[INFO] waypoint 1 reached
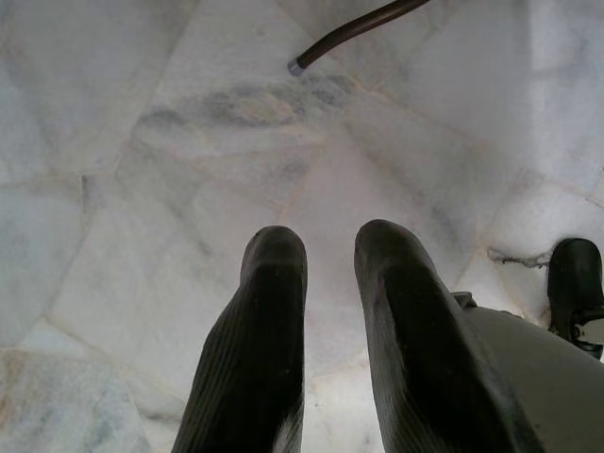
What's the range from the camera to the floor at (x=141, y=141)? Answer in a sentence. Measured from the camera, the floor at (x=141, y=141) is 71.1 centimetres away.
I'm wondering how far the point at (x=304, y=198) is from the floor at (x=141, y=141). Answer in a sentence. The direct distance between the floor at (x=141, y=141) and the point at (x=304, y=198) works out to 32.5 centimetres.
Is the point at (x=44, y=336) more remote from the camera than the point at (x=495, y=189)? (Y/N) Y
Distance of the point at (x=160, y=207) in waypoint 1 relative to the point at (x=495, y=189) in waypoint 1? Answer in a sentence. The 3D distance between the point at (x=495, y=189) in waypoint 1 and the point at (x=160, y=207) in waypoint 1 comes to 58.3 centimetres.
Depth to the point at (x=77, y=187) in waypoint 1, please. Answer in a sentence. Seen from the camera, the point at (x=77, y=187) in waypoint 1 lies at a depth of 72.9 centimetres.
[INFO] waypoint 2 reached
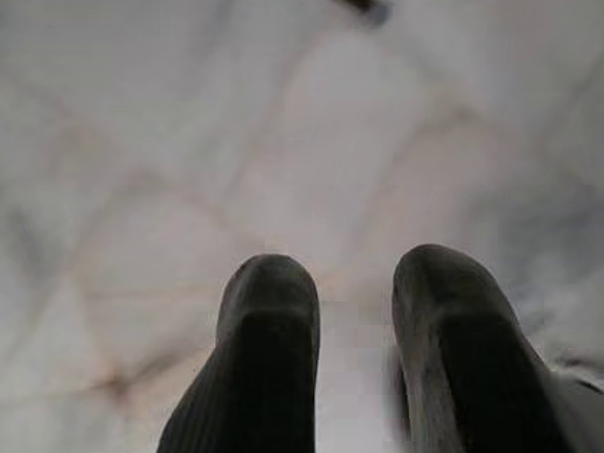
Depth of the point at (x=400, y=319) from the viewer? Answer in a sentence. The camera is separated from the point at (x=400, y=319) by 10.9 centimetres.
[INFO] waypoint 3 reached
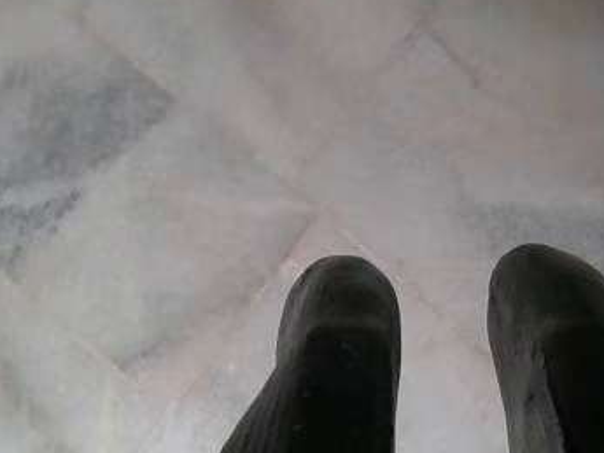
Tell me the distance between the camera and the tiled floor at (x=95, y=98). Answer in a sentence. The distance between the lens and the tiled floor at (x=95, y=98) is 74.1 centimetres.
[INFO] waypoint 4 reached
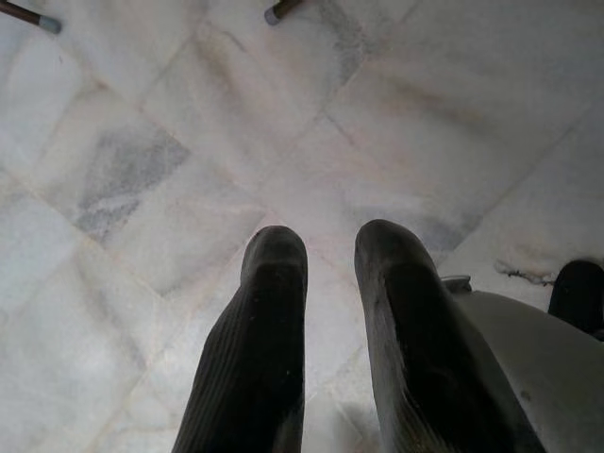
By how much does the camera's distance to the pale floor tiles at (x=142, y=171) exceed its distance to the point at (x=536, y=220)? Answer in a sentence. The extra depth of the pale floor tiles at (x=142, y=171) over the point at (x=536, y=220) is 9.6 centimetres.
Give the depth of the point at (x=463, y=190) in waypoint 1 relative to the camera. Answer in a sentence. Measured from the camera, the point at (x=463, y=190) in waypoint 1 is 62.8 centimetres away.
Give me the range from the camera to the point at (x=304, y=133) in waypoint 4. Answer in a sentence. From where the picture was taken, the point at (x=304, y=133) in waypoint 4 is about 67.0 centimetres away.
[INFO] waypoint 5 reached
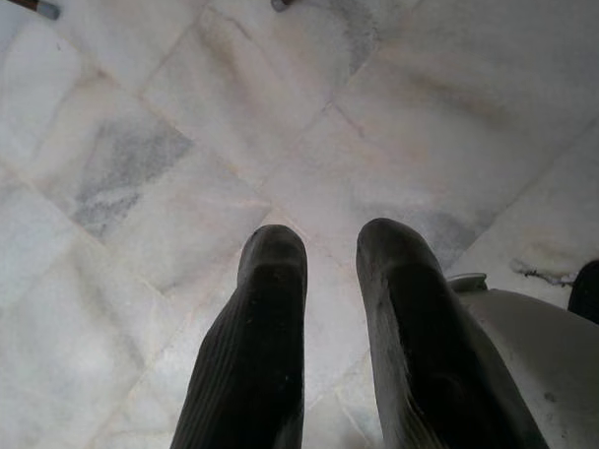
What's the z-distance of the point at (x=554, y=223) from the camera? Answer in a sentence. From where the picture was taken, the point at (x=554, y=223) is about 61.2 centimetres away.
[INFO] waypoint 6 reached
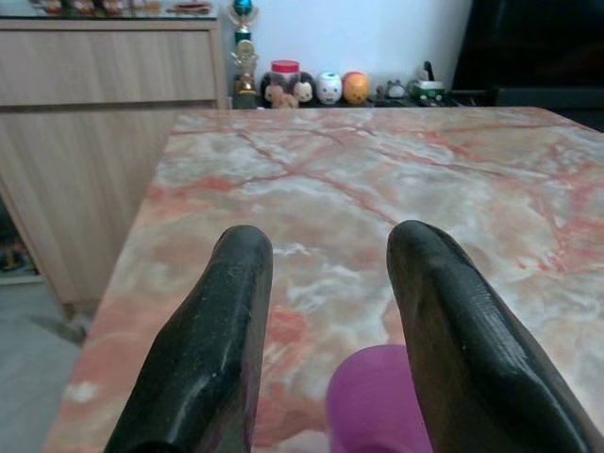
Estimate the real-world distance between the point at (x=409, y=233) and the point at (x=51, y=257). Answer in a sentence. As the crow flies, the point at (x=409, y=233) to the point at (x=51, y=257) is 128.5 centimetres.
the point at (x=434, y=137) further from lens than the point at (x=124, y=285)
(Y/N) Y
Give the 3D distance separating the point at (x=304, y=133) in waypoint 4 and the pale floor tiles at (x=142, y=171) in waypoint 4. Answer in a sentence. distance from the point at (x=304, y=133) in waypoint 4 to the pale floor tiles at (x=142, y=171) in waypoint 4 is roughly 31.4 centimetres
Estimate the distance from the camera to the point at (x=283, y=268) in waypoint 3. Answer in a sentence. The distance from the camera to the point at (x=283, y=268) in waypoint 3 comes out to 68.6 centimetres.
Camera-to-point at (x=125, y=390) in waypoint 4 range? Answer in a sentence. The point at (x=125, y=390) in waypoint 4 has a depth from the camera of 72.1 centimetres.
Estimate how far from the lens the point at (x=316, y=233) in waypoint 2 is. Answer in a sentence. The range from the camera to the point at (x=316, y=233) in waypoint 2 is 65.4 centimetres.
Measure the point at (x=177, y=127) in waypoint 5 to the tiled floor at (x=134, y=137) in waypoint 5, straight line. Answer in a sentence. Measured point to point, the point at (x=177, y=127) in waypoint 5 and the tiled floor at (x=134, y=137) in waypoint 5 are 8.5 centimetres apart.
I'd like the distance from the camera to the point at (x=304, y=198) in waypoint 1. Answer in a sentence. The range from the camera to the point at (x=304, y=198) in waypoint 1 is 66.2 centimetres.
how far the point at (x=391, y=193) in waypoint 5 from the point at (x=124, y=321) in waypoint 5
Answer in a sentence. The point at (x=124, y=321) in waypoint 5 lies at a distance from the point at (x=391, y=193) in waypoint 5 of about 52.6 centimetres.
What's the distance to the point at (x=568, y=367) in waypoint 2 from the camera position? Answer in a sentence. The point at (x=568, y=367) in waypoint 2 has a depth from the camera of 62.1 centimetres.
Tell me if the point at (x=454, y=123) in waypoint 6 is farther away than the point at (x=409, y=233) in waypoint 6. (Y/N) Y
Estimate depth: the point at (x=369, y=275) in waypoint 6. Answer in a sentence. The point at (x=369, y=275) in waypoint 6 has a depth from the camera of 38.5 centimetres.
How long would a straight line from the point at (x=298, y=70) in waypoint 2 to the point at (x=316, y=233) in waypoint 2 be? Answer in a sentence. The point at (x=298, y=70) in waypoint 2 and the point at (x=316, y=233) in waypoint 2 sit about 18.6 centimetres from each other.
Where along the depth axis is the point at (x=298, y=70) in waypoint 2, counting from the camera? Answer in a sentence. Relative to the camera, the point at (x=298, y=70) in waypoint 2 sits at a depth of 67.3 centimetres.
